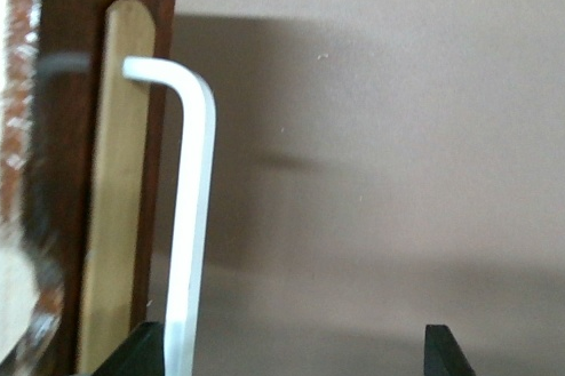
<question>The white strip @ (149, 70): lateral and vertical shift needed to align the TCP in centimetres? Number only. Count right and down as positive.</question>
<answer>(-4.9, -9.6)</answer>
